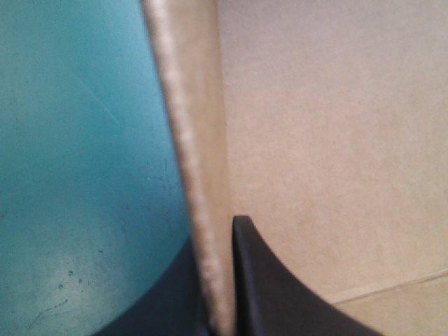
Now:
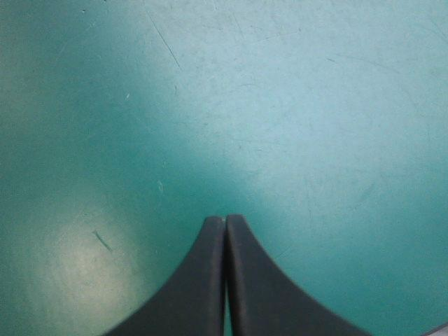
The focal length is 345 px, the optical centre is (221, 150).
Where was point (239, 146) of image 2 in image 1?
out of view
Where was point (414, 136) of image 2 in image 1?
out of view
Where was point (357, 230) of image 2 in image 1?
out of view
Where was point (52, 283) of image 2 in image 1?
out of view
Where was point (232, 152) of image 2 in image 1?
out of view
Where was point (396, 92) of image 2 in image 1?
out of view
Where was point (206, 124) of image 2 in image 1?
out of view
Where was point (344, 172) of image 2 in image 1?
out of view
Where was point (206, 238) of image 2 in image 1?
on the gripper
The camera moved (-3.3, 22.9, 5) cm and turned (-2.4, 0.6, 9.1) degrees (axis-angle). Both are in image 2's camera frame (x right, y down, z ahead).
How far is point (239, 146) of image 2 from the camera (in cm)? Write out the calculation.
In image 1: out of view, so can't triangulate
Depth ≈ 23.7 cm
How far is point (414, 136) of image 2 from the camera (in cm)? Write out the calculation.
In image 1: out of view, so can't triangulate
Depth ≈ 24.0 cm
